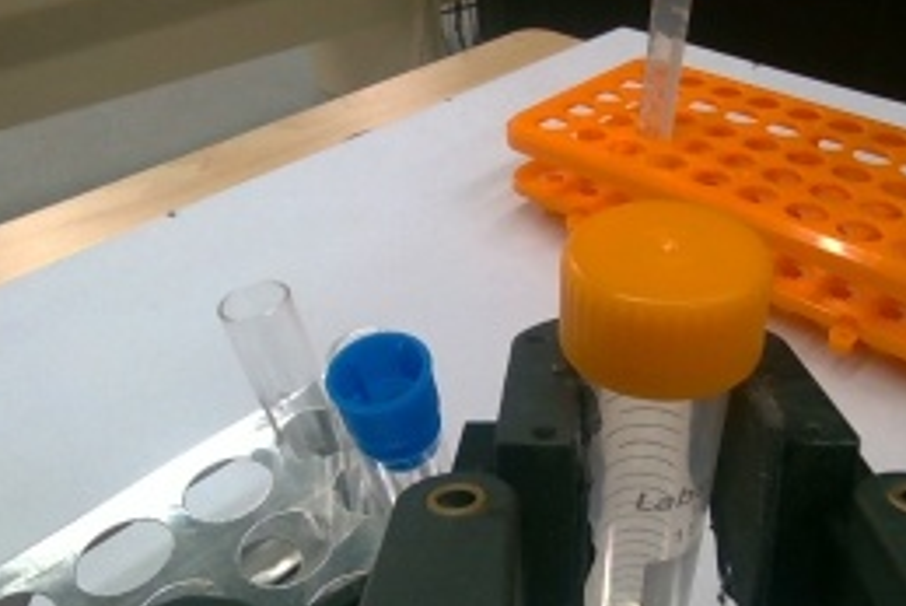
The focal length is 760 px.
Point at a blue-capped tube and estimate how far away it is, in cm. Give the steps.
Pixel: (386, 401)
Endpoints: (352, 431), (436, 381)
Size in the image = √((436 − 352)² + (431 − 381)²) = 98 px
True size ≈ 1.5 cm
Depth = focal length × true size ÷ size in the image = 760 × 1.5 ÷ 98 = 11.6 cm
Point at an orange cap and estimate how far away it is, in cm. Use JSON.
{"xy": [666, 299], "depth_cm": 7.8}
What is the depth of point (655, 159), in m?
0.345
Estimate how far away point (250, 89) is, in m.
1.986
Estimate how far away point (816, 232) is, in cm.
29.5
